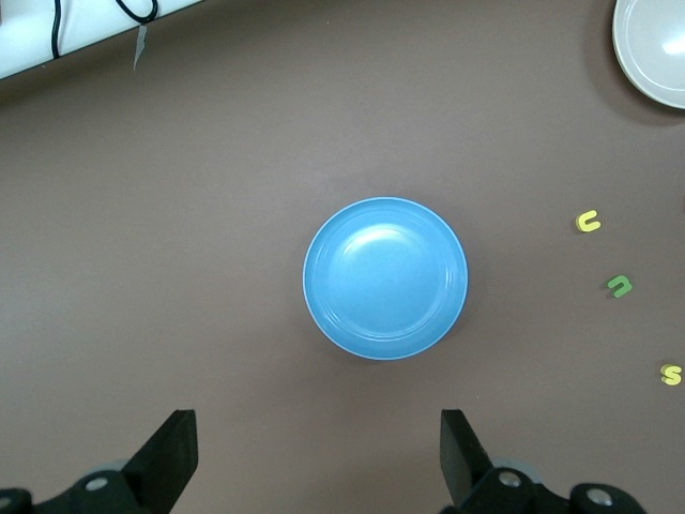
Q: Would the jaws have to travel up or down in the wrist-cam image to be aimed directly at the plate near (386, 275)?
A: up
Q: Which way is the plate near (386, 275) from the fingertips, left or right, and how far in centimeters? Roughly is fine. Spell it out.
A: six centimetres to the right
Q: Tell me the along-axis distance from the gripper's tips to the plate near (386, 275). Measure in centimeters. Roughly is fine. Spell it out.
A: thirty-six centimetres
